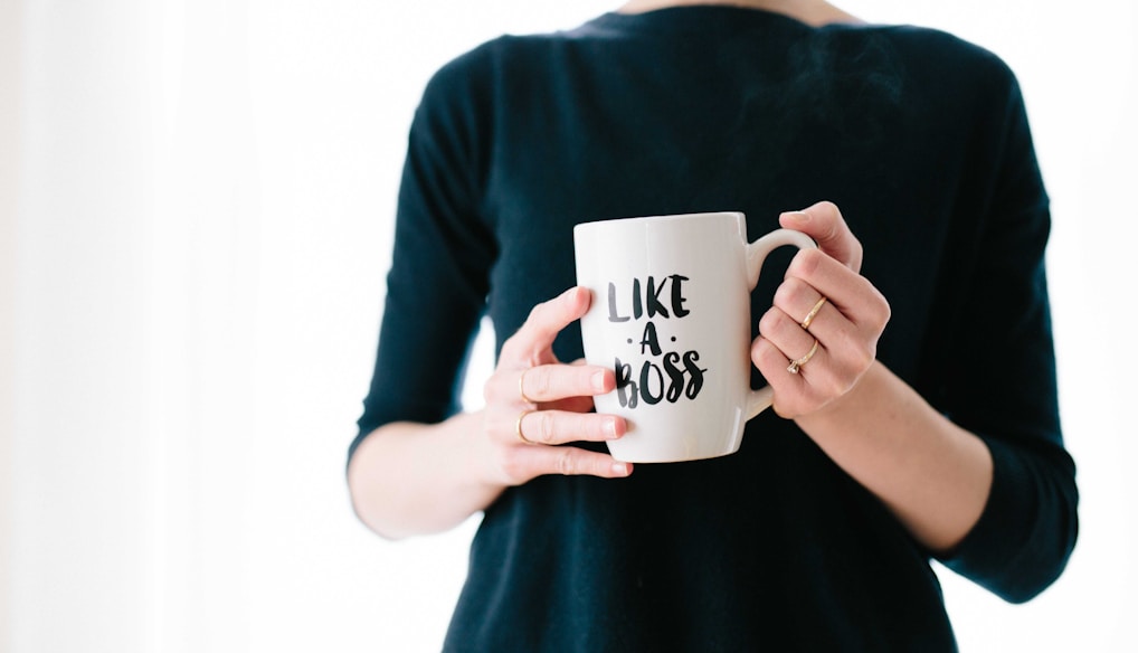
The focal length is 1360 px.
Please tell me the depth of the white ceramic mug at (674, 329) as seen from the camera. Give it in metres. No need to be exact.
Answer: 0.65 metres
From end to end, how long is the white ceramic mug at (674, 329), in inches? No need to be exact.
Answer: 5 inches
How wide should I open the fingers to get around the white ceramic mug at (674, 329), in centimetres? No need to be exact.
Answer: 8 centimetres
